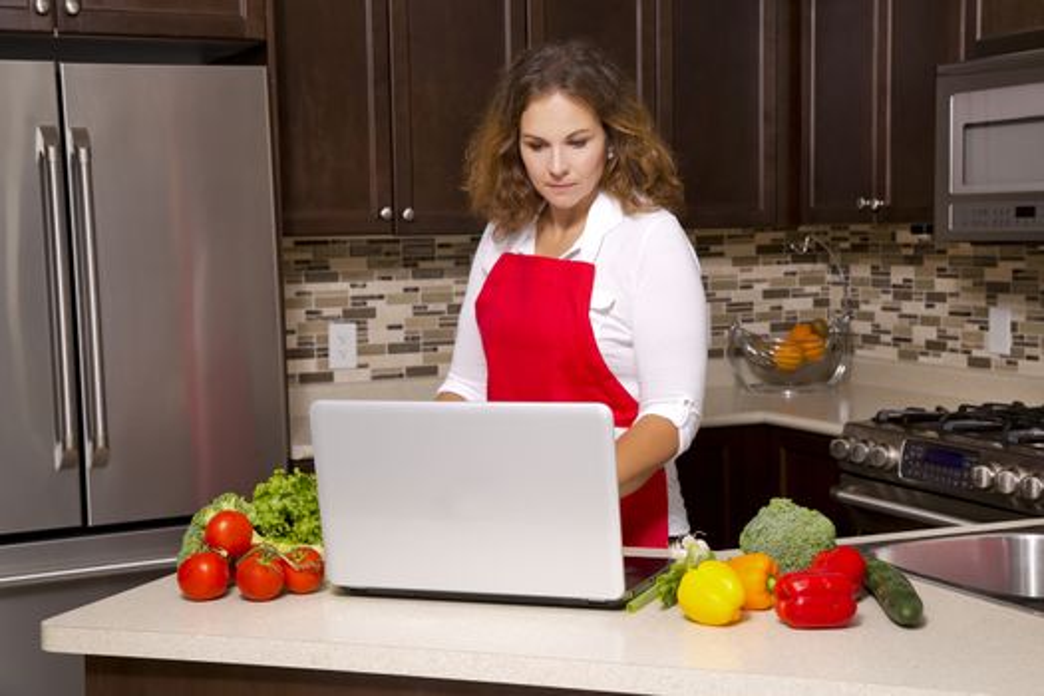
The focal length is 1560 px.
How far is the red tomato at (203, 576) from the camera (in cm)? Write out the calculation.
Edge pixels: (176, 576), (231, 576)
Actual size: about 7.3 cm
Apparent size = 231 - 176 = 55 px
Depth = focal length * actual size / apparent size = 1560 * 7.3 / 55 = 207.1 cm
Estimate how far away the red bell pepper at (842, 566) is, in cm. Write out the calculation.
Edge pixels: (812, 559), (864, 585)
Actual size: about 7.5 cm
Apparent size = sqrt((864 - 812)^2 + (585 - 559)^2) = 58 px
Depth = focal length * actual size / apparent size = 1560 * 7.5 / 58 = 201.7 cm
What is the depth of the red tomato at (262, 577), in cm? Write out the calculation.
Edge pixels: (259, 546), (259, 602)
Actual size: about 7.4 cm
Apparent size = 602 - 546 = 56 px
Depth = focal length * actual size / apparent size = 1560 * 7.4 / 56 = 206.1 cm
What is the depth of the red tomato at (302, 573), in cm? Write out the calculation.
Edge pixels: (302, 545), (302, 594)
Actual size: about 6.6 cm
Apparent size = 594 - 545 = 49 px
Depth = focal length * actual size / apparent size = 1560 * 6.6 / 49 = 210.1 cm
